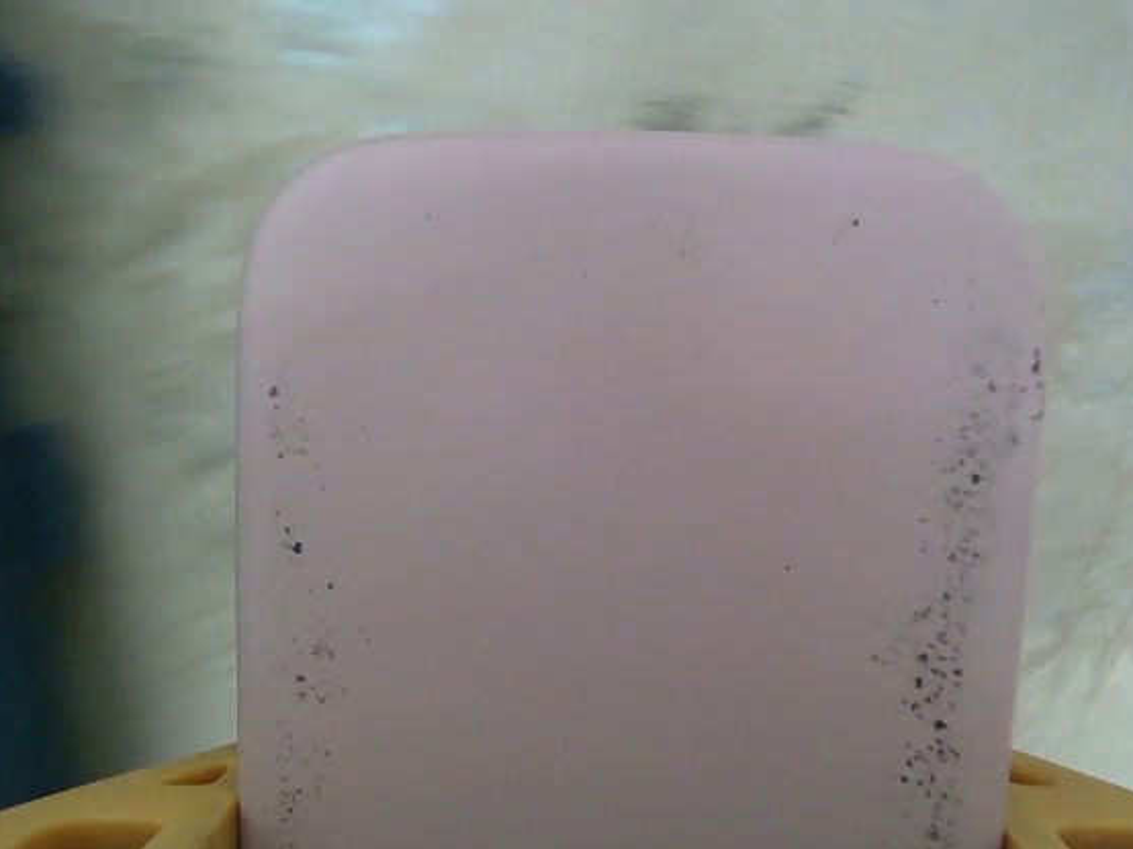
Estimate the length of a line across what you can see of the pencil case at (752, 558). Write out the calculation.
Real size: about 6.3 cm
Edges: (240, 558), (1029, 558)
Size in pixels = 1029 - 240 = 789 px
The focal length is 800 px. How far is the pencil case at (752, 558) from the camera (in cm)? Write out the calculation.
Distance = focal length * real size / size in pixels = 800 * 6.3 / 789 = 6.4 cm
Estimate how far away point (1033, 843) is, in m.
0.068
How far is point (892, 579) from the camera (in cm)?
6.2
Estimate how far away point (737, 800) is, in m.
0.063
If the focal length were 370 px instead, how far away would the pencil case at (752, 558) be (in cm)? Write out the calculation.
Distance = focal length * real size / size in pixels = 370 * 6.3 / 789 = 3.0 cm
